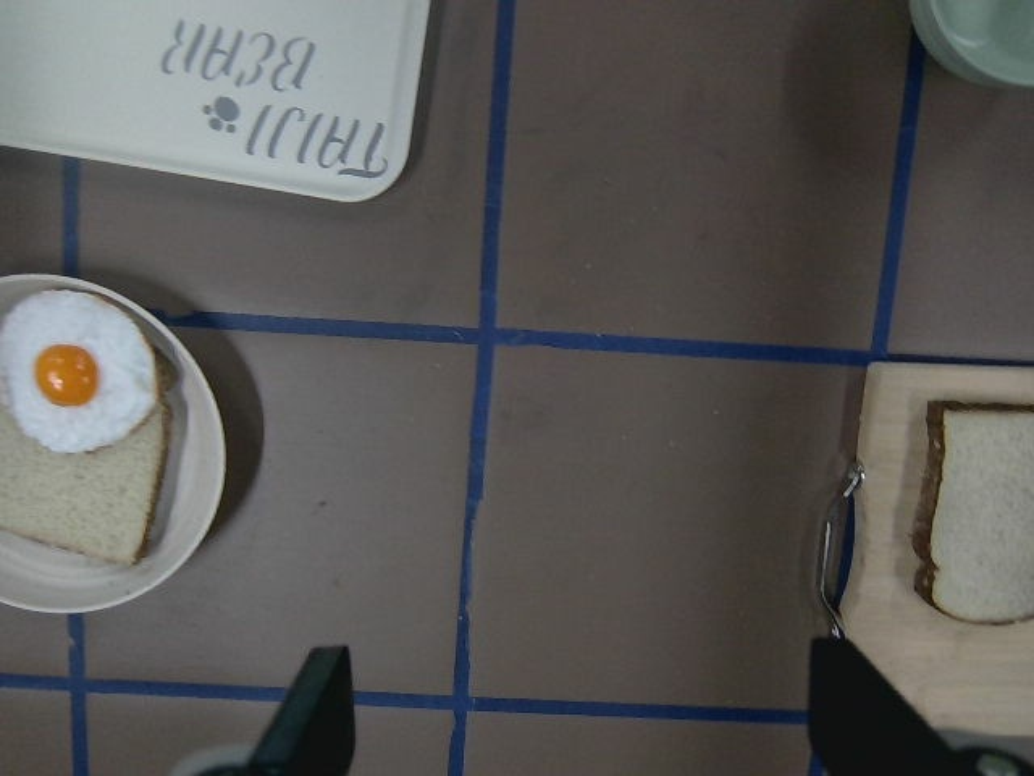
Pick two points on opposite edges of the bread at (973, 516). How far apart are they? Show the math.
Physical size: about 13.4 cm
Opposite edges: (973, 404), (973, 621)
Apparent size = 621 - 404 = 217 px
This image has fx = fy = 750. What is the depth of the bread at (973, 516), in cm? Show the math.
Distance from the camera = focal length * physical size / apparent size = 750 * 13.4 / 217 = 46.3 cm
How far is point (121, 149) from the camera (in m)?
0.427
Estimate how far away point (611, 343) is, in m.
0.452
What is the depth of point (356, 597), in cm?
47.3
